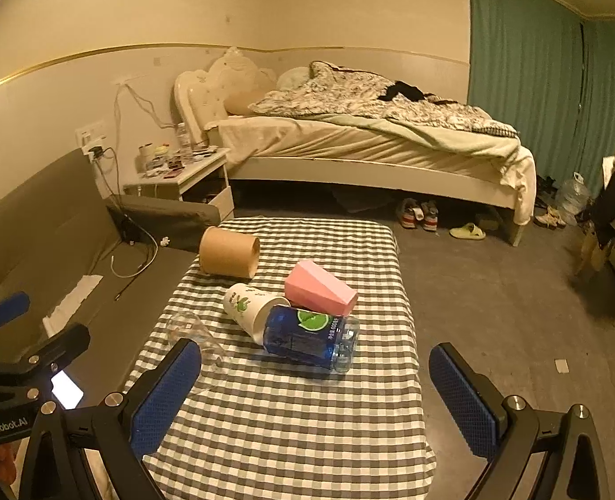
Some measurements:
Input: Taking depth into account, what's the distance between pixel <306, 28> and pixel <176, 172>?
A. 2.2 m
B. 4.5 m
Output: A. 2.2 m
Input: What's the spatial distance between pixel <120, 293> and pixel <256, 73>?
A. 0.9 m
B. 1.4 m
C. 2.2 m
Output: C. 2.2 m
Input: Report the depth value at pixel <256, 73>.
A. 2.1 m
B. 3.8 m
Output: A. 2.1 m
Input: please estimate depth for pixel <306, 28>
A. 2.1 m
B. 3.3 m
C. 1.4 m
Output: A. 2.1 m
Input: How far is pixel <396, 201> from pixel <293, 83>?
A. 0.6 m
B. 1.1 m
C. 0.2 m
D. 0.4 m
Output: B. 1.1 m
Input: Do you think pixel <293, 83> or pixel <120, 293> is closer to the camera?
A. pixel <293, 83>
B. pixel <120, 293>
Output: B. pixel <120, 293>
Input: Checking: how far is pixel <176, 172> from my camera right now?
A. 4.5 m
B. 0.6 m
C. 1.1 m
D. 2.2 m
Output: C. 1.1 m
